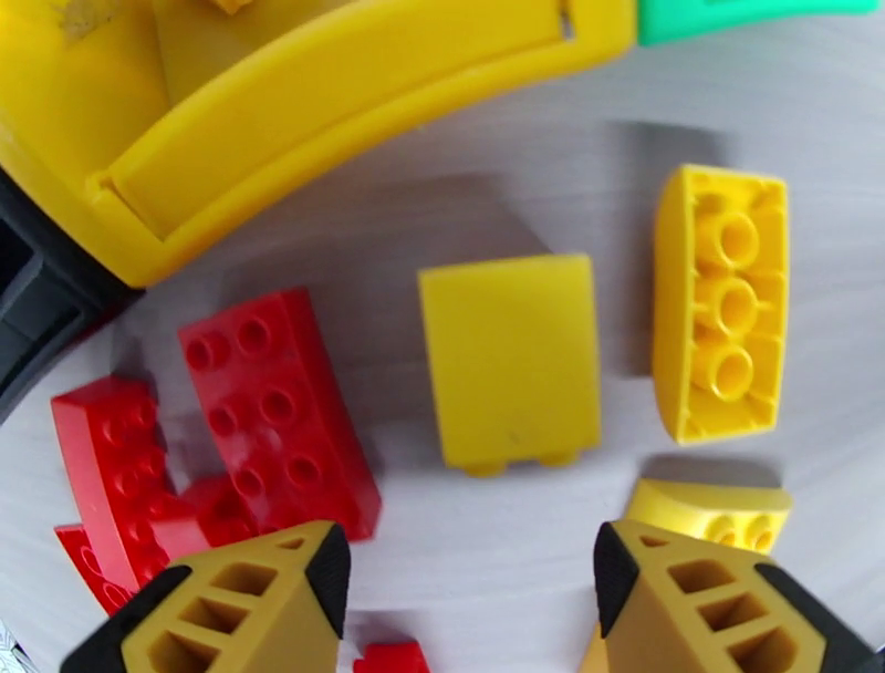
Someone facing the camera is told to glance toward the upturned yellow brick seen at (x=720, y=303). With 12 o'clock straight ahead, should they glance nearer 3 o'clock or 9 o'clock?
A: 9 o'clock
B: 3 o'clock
A
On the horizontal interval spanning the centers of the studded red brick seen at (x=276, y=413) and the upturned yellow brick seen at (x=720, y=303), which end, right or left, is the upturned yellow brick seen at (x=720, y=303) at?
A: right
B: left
A
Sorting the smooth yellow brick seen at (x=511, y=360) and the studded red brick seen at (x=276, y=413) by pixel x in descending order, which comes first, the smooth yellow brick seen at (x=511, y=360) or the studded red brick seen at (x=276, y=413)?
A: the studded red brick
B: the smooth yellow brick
B
